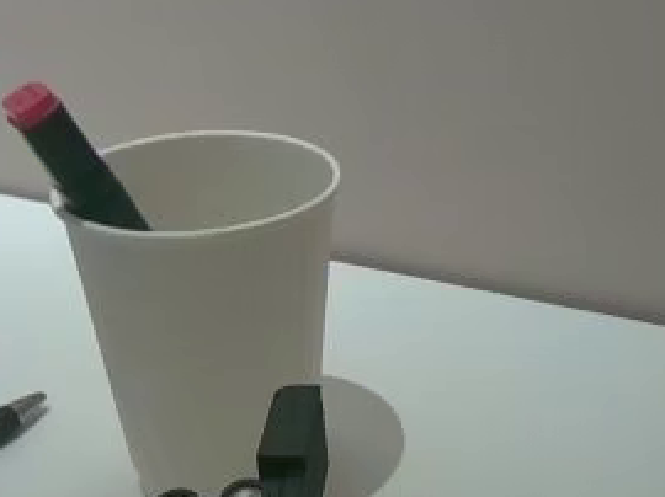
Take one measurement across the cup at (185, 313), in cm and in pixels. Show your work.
Physical size ≈ 7.2 cm
Endpoints: (99, 340), (325, 270)
Size in the image = √((325 - 99)² + (340 - 270)²) = 237 px
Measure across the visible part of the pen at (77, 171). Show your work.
Physical size ≈ 4.7 cm
Endpoints: (20, 86), (114, 225)
Size in the image = √((114 - 20)² + (225 - 86)²) = 168 px
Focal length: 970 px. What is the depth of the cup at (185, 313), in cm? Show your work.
Distance = focal length · physical size / size in the image = 970 · 7.2 / 237 = 29.5 cm
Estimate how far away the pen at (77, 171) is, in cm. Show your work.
Distance = focal length · physical size / size in the image = 970 · 4.7 / 168 = 27.1 cm
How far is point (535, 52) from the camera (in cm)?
43.0
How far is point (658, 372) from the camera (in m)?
0.417
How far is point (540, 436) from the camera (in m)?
0.374
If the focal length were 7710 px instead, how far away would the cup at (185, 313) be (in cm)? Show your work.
Distance = focal length · physical size / size in the image = 7710 · 7.2 / 237 = 234.2 cm
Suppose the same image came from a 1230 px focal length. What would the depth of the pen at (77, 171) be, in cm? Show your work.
Distance = focal length · physical size / size in the image = 1230 · 4.7 / 168 = 34.4 cm
